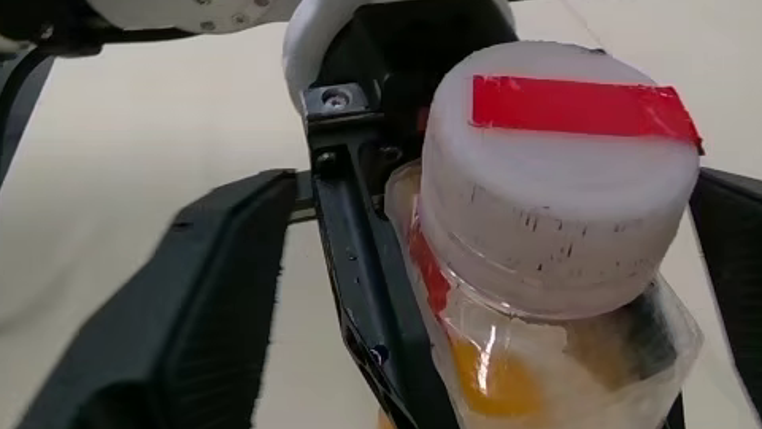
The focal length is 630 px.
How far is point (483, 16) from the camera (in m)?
0.16
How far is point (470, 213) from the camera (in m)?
0.09
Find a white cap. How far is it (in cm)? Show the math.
Pixel: (556, 224)
Opposite edges: (425, 148), (682, 213)
Size in the image = sqrt((682 - 425)^2 + (213 - 148)^2) = 265 px
Physical size: about 3.9 cm
Depth = focal length * physical size / size in the image = 630 * 3.9 / 265 = 9.3 cm
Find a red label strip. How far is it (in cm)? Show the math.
Pixel: (507, 102)
Opposite edges: (473, 96), (691, 120)
Size in the image = sqrt((691 - 473)^2 + (120 - 96)^2) = 219 px
Physical size: about 3.4 cm
Depth = focal length * physical size / size in the image = 630 * 3.4 / 219 = 9.8 cm
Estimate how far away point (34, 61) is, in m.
0.23
